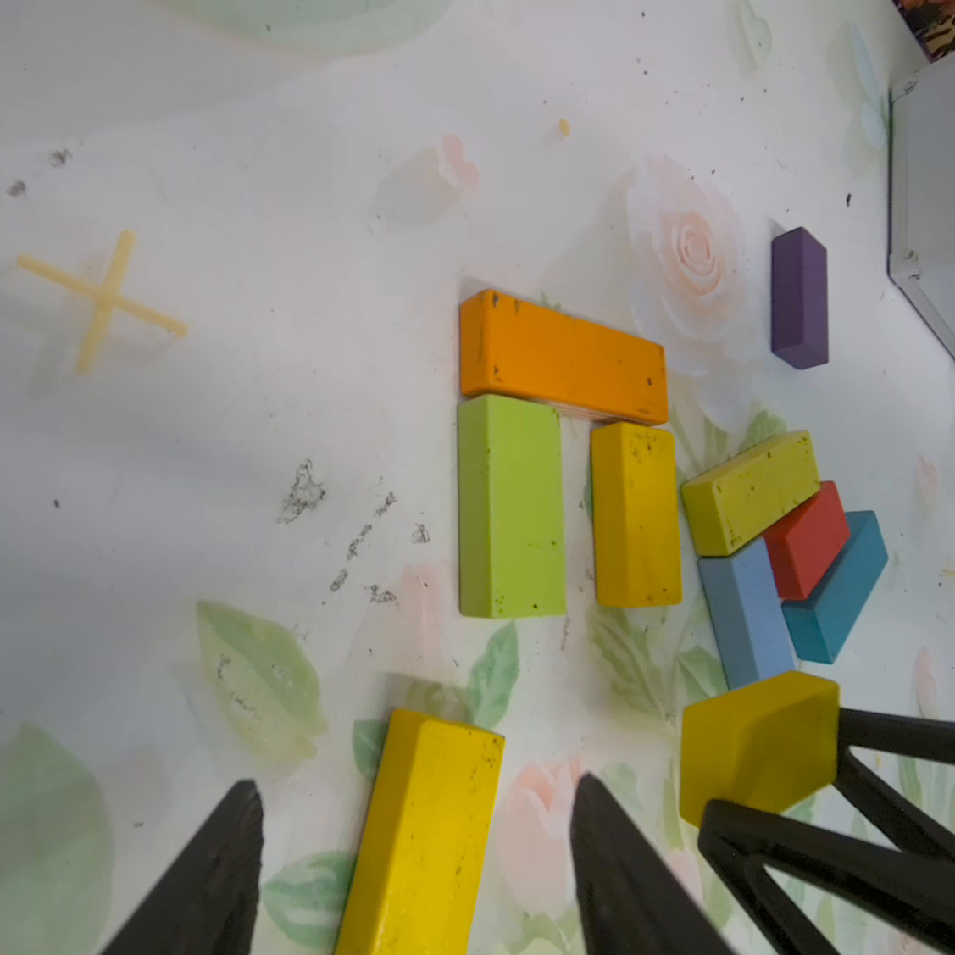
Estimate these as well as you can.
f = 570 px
**Question:** Could you estimate how far the purple block at (799, 344) is from the camera? Give it in millimeters.
**Answer:** 279

**Question:** need width of the green block at (511, 506)
Give it in millimeters.
**Answer:** 32

**Question:** Is the orange block at (539, 354) small enough across to fit a 70 millimeters opening?
**Answer:** Yes.

**Question:** How distant is the orange block at (539, 354) from the long yellow block at (415, 884)? Give it in millimeters.
**Answer:** 140

**Question:** Give me the longest visible dimension of the green block at (511, 506). Give it in millimeters.
**Answer:** 59

**Question:** The purple block at (799, 344) to the green block at (511, 506), how far? Give it in millimeters.
**Answer:** 209

